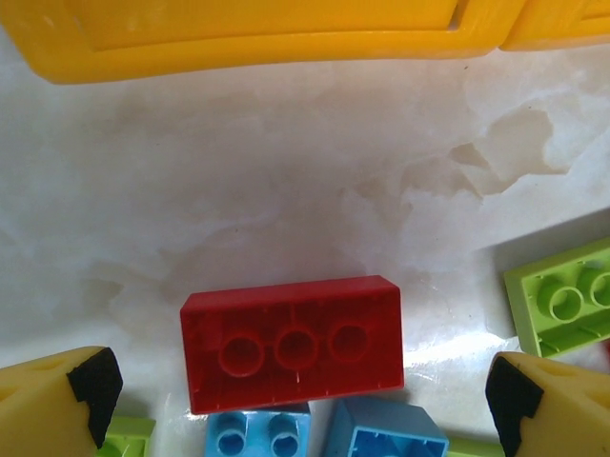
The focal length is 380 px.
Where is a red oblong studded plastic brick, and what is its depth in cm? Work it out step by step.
Location: (289, 343)
Opposite edges: (184, 355), (400, 331)
Apparent span = √((400 - 184)² + (355 - 331)²) = 217 px
True span ≈ 6.4 cm
Depth = focal length × true span / apparent span = 380 × 6.4 / 217 = 11.2 cm
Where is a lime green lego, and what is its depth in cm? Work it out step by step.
Location: (559, 292)
Opposite edges: (553, 256), (582, 345)
Apparent span = √((582 - 553)² + (345 - 256)²) = 94 px
True span ≈ 3.2 cm
Depth = focal length × true span / apparent span = 380 × 3.2 / 94 = 12.9 cm
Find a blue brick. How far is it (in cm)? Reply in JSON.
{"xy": [372, 427], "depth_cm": 11.5}
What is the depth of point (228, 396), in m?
0.11
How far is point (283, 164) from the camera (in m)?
0.13
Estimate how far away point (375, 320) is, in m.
0.11
